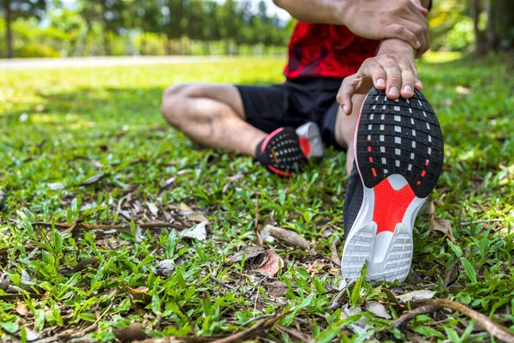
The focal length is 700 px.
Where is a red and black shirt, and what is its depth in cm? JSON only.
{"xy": [326, 51], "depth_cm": 233.7}
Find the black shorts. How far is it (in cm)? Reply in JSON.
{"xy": [294, 105], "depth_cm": 244.5}
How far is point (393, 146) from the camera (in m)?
1.580
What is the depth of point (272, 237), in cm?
183.3
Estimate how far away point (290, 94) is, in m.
2.438
